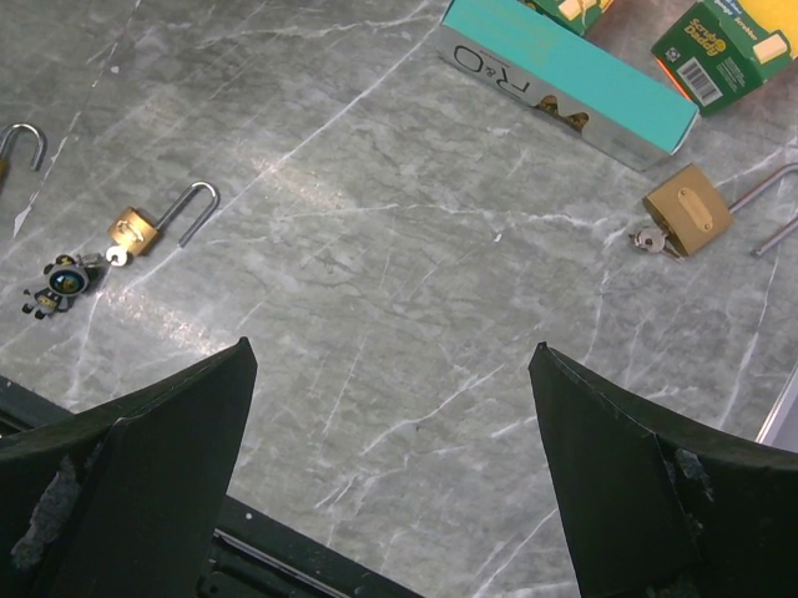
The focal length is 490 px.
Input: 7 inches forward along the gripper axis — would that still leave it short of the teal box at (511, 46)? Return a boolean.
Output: true
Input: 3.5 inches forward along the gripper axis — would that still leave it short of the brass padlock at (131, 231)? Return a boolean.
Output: true
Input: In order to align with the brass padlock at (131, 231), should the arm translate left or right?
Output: left
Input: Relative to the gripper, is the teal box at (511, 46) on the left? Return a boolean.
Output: false
